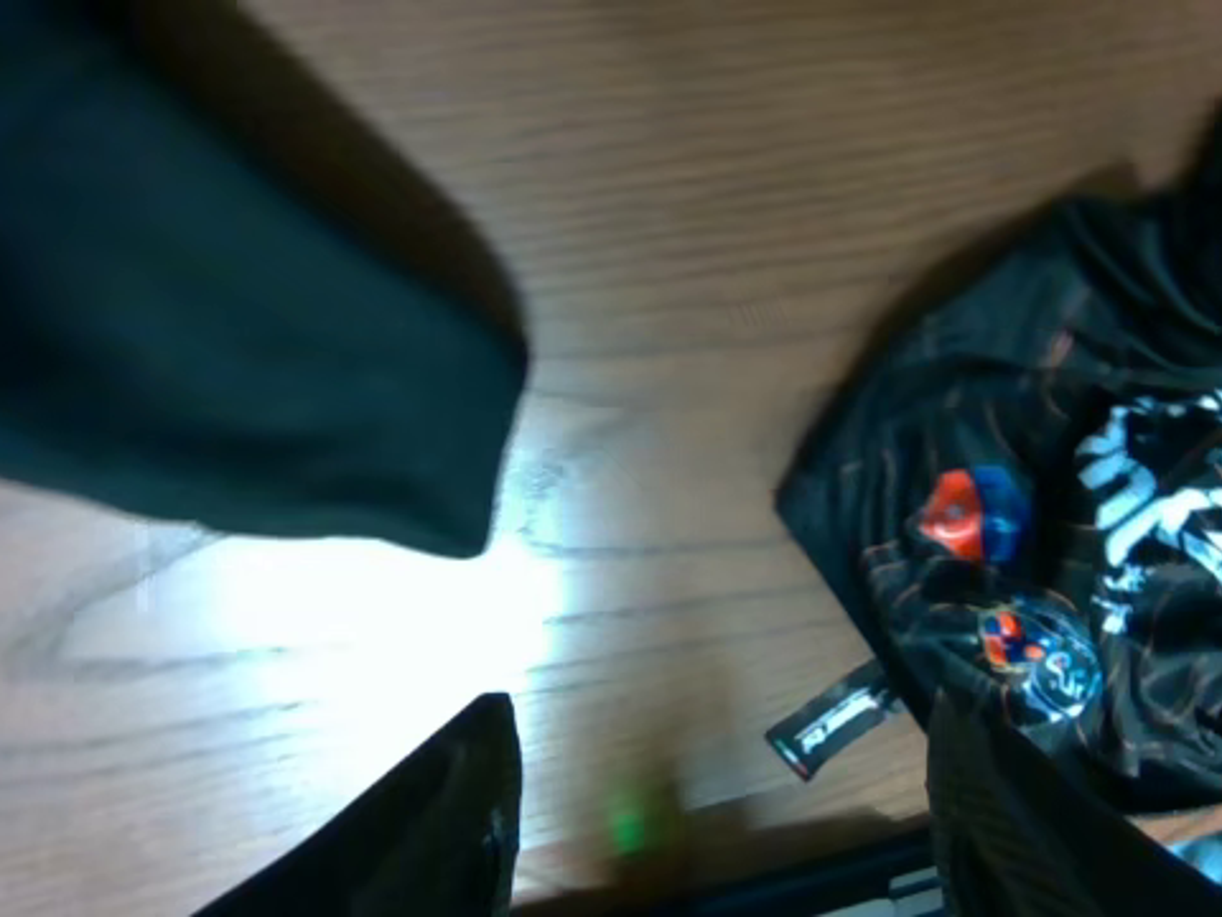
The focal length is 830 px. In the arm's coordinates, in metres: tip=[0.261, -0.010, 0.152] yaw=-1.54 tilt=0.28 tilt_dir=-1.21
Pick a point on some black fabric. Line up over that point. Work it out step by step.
Black fabric: at (184, 365)
Spot straight below the gripper: (574, 392)
Offset right in the picture ≈ -0.101 m
Offset up in the picture ≈ 0.014 m
Picture right, in the arm's axes = (cos(yaw), sin(yaw)) = (cos(-1.54), sin(-1.54)) = (0.031, -1.000)
Picture up, in the arm's axes = (-sin(yaw), cos(yaw)) = (1.000, 0.031)
Move = offset right × picture right + offset up × picture up = -0.101 × (0.031, -1.000) + 0.014 × (1.000, 0.031) = (0.011, 0.101) m
Goal = tip + move = (0.261, -0.010) + (0.011, 0.101) = (0.272, 0.091) m
Distance to move = √(0.011² + 0.101²) = 0.102 m
Already lined up (within 0.02 m)? 0.102 ≥ 0.02, so no
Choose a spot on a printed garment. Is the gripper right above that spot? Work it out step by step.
Printed garment: at (1159, 485)
Spot straight below the gripper: (574, 392)
Offset right in the picture ≈ 0.188 m
Offset up in the picture ≈ -0.036 m
Picture right, in the arm's axes = (cos(yaw), sin(yaw)) = (cos(-1.54), sin(-1.54)) = (0.031, -1.000)
Picture up, in the arm's axes = (-sin(yaw), cos(yaw)) = (1.000, 0.031)
Move = offset right × picture right + offset up × picture up = 0.188 × (0.031, -1.000) + (-0.036) × (1.000, 0.031) = (-0.030, -0.189) m
Goal = tip + move = (0.261, -0.010) + (-0.030, -0.189) = (0.231, -0.199) m
Distance to move = √((-0.030)² + (-0.189)²) = 0.191 m
Lined up (within 0.02 m)? 0.191 ≥ 0.02, so no
